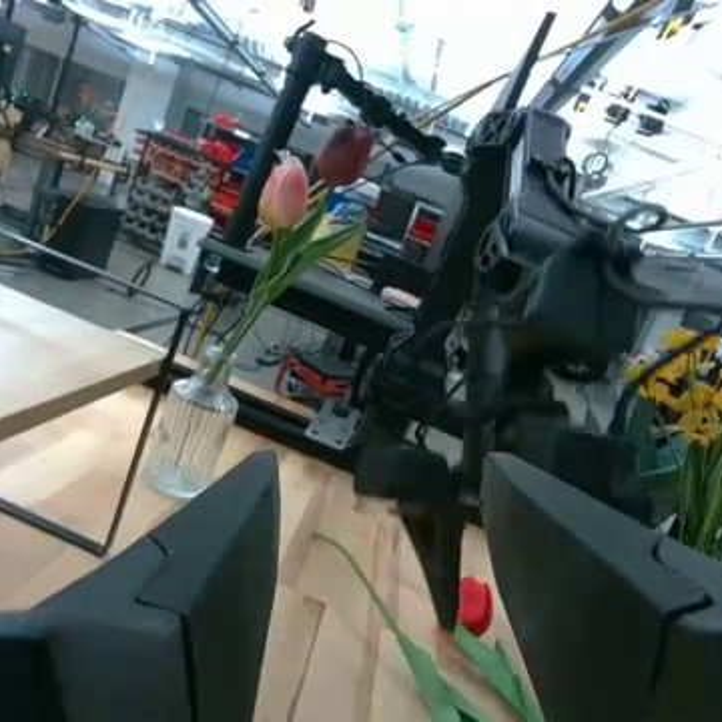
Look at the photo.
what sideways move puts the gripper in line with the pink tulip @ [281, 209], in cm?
Looks like 4.6 cm left.
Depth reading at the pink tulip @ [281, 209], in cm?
Its depth is about 51.7 cm.
